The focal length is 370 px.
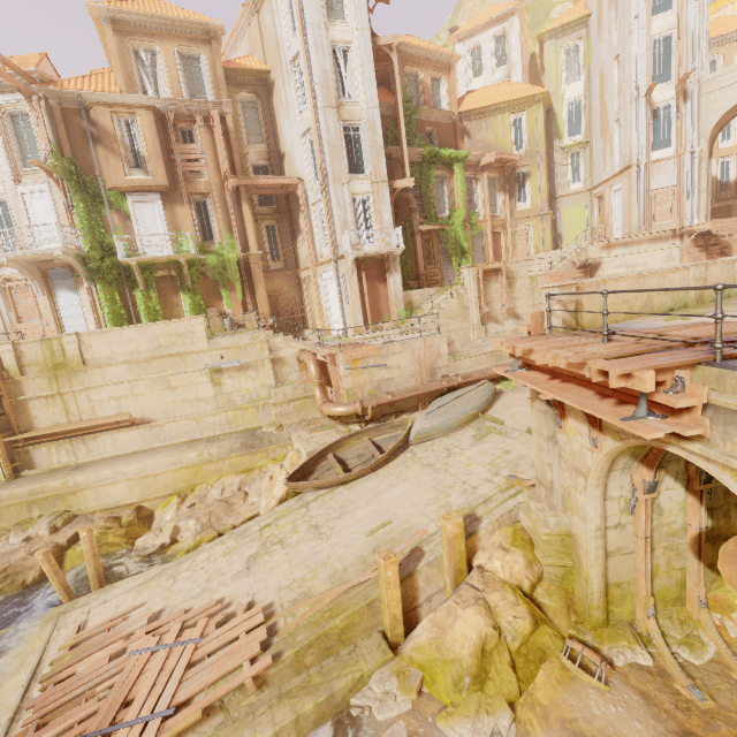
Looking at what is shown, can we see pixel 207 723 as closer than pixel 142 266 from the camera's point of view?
Yes

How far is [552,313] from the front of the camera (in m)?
8.50

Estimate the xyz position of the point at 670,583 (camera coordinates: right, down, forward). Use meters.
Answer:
(6.56, 4.66, 7.99)

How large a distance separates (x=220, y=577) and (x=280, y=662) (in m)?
3.93

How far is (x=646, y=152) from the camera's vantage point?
2380 cm

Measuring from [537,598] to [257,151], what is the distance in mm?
27166

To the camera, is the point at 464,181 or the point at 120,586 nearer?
the point at 120,586

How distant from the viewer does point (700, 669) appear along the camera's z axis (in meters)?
7.26

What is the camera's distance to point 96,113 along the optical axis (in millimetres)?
18688

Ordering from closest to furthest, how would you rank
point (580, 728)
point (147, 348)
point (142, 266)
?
point (580, 728)
point (147, 348)
point (142, 266)

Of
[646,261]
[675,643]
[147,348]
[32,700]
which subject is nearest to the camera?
[675,643]

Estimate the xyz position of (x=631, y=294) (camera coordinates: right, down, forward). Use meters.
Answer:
(6.69, -1.89, 9.38)

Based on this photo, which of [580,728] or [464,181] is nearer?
[580,728]

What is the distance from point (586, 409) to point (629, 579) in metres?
5.11

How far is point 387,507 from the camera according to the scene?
1155cm

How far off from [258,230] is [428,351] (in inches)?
588

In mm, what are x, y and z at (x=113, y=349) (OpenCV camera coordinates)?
(-11356, -846, 16406)

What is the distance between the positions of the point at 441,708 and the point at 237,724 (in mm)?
3985

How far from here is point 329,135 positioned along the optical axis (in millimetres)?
19969

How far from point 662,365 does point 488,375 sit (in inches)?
517

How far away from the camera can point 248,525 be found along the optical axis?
12836mm

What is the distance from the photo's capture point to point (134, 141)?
19.5 metres

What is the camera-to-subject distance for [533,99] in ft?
89.7
